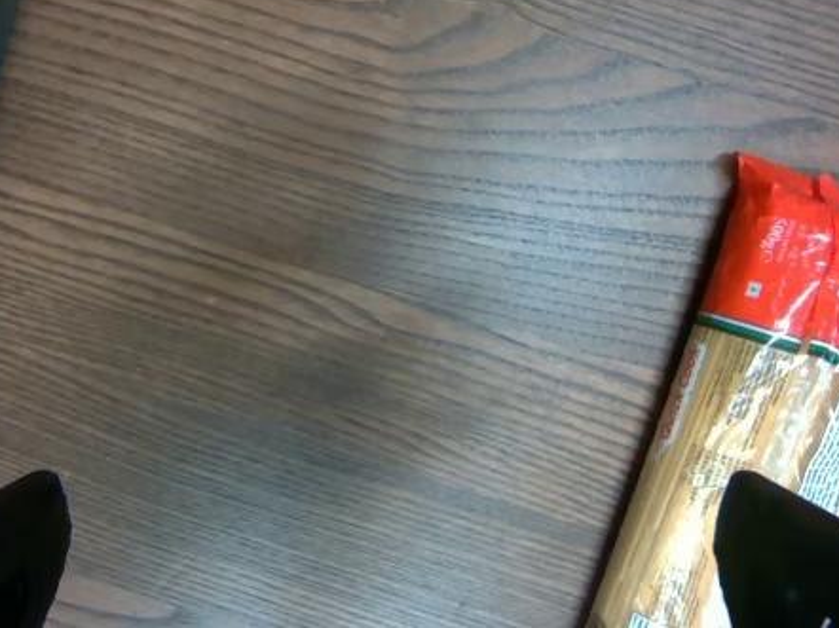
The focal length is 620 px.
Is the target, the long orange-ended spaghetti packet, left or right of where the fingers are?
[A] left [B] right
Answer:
B
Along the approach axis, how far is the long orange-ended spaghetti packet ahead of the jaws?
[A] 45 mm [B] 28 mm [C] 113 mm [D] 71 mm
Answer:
C
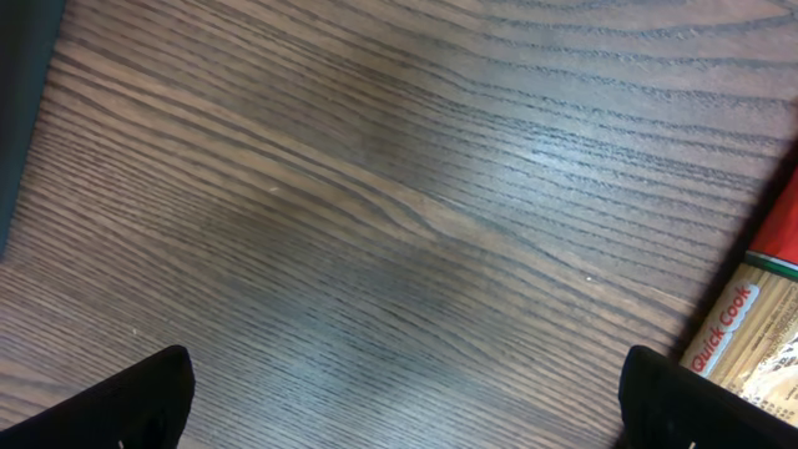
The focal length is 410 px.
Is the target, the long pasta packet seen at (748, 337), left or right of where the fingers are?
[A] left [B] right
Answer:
B
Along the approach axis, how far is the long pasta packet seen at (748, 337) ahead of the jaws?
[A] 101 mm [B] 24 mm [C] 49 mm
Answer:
C
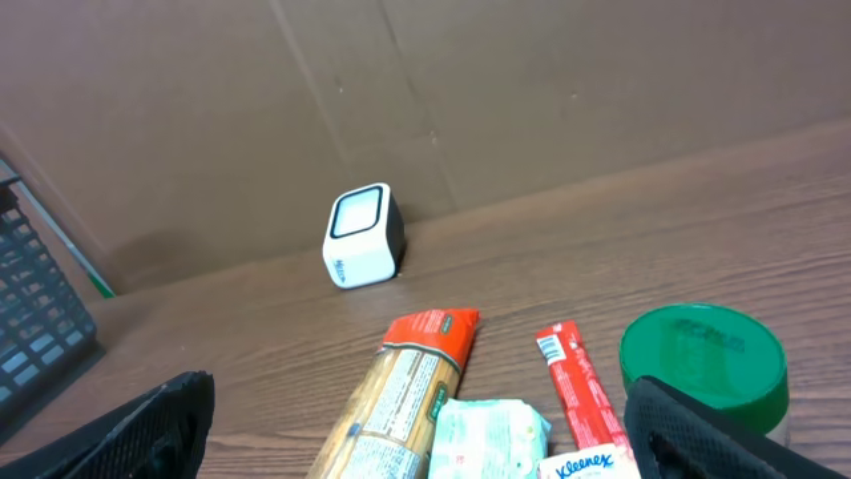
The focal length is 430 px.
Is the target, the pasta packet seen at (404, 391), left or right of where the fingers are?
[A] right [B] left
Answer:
B
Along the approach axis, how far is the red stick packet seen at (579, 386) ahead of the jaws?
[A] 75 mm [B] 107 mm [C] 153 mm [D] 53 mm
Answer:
C
